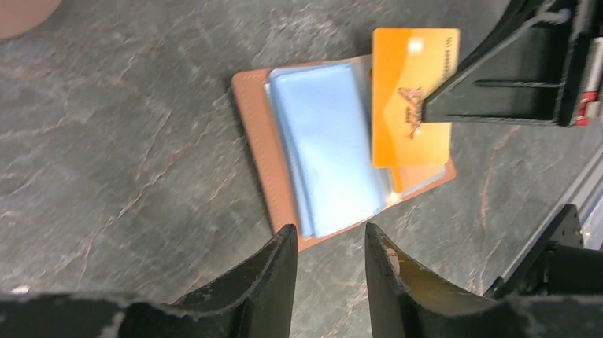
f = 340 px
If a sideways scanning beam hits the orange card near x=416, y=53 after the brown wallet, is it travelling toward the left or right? right
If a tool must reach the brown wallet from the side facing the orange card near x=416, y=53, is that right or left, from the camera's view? right
